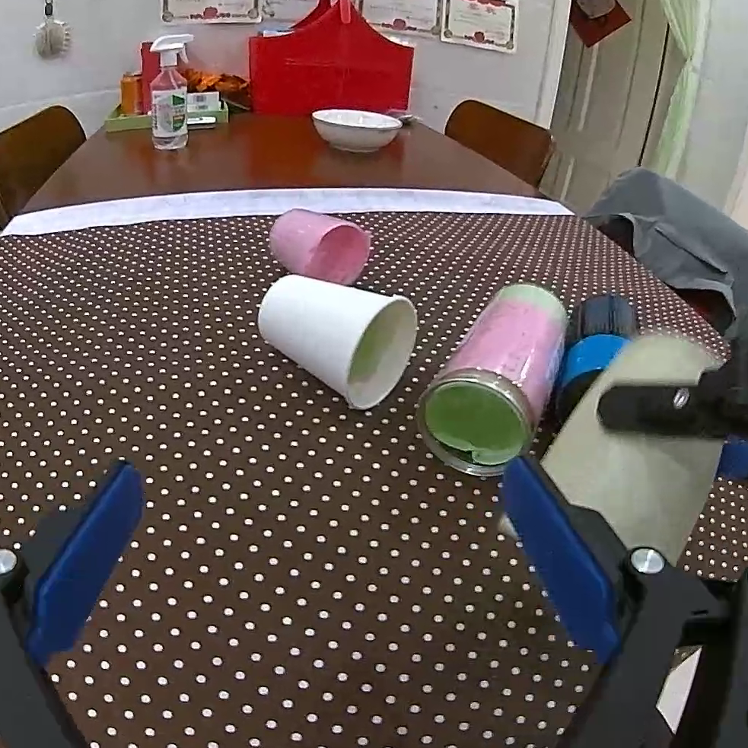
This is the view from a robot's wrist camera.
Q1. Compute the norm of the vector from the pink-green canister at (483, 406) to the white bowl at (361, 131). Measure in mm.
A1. 658mm

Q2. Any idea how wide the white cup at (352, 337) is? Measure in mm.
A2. 60mm

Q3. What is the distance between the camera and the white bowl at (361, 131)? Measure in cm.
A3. 76.8cm

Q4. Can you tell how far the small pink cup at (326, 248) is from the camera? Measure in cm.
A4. 40.5cm

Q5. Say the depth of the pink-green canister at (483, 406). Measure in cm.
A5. 24.2cm

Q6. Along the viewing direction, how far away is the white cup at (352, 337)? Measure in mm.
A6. 262mm

